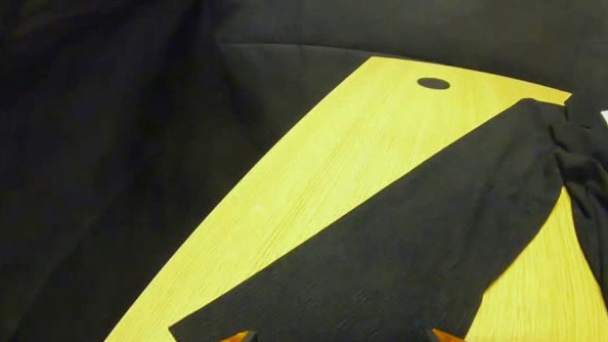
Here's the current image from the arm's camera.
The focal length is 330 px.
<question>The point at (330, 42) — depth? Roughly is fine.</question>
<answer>Estimated at 28 inches.</answer>
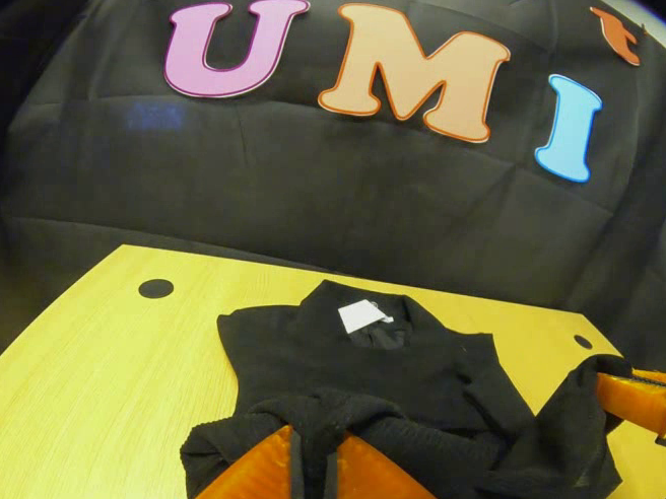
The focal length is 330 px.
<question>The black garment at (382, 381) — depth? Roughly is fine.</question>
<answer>Estimated at 12 inches.</answer>
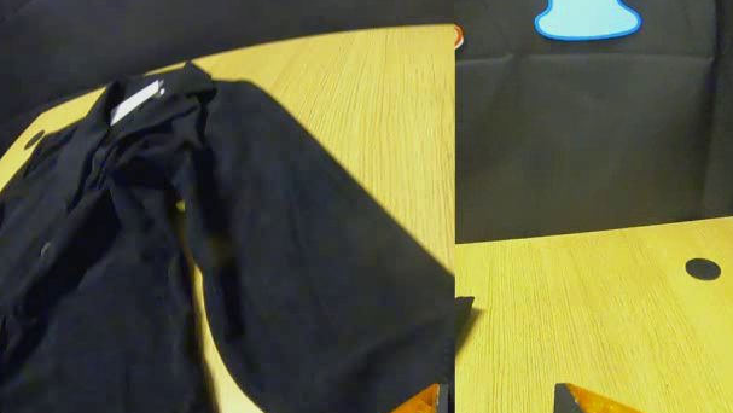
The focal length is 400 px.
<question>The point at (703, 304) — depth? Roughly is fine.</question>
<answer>Estimated at 13 inches.</answer>
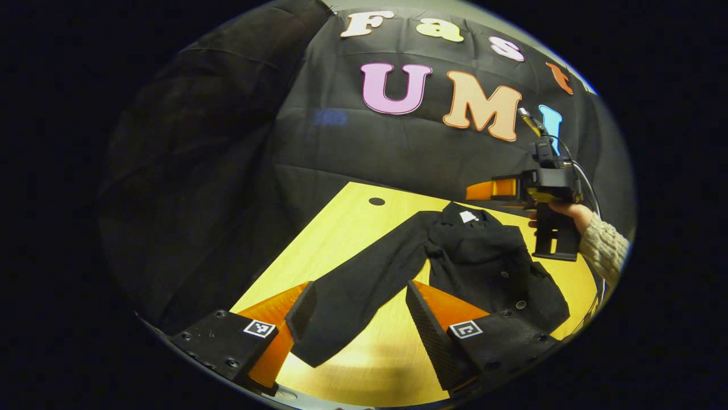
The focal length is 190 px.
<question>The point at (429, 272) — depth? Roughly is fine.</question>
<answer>Estimated at 12 inches.</answer>
